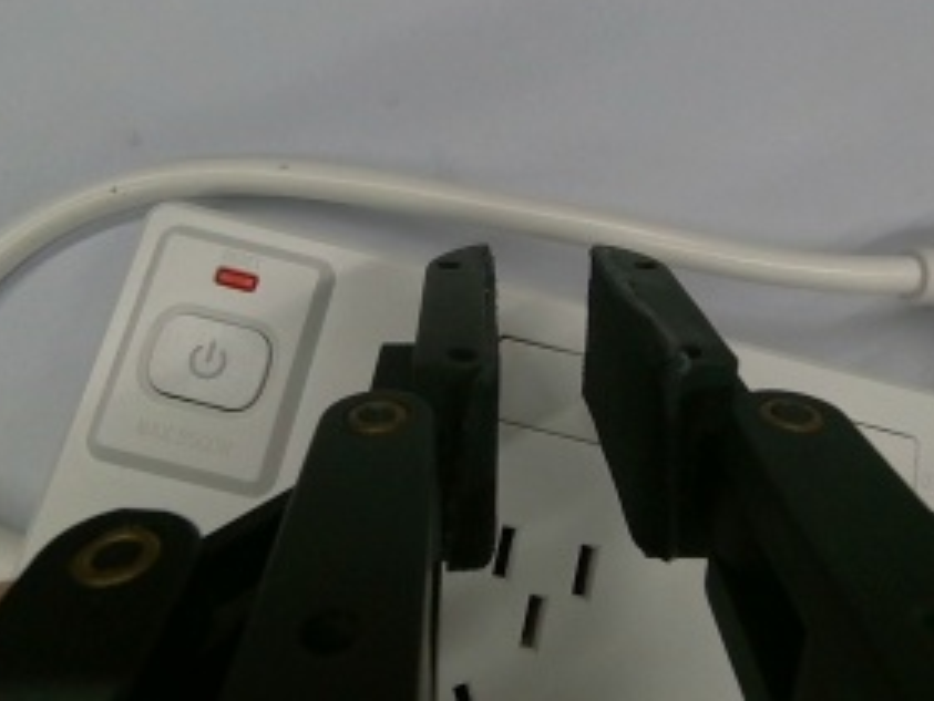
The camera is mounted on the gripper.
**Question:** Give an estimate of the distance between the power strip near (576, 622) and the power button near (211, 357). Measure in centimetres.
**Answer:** Roughly 6.9 cm.

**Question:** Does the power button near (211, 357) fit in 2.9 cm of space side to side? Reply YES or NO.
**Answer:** YES.

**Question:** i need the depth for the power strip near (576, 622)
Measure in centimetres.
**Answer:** Roughly 10.8 cm.

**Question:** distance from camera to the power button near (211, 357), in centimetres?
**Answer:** Roughly 11.2 cm.

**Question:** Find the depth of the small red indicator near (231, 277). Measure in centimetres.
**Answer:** Roughly 11.6 cm.

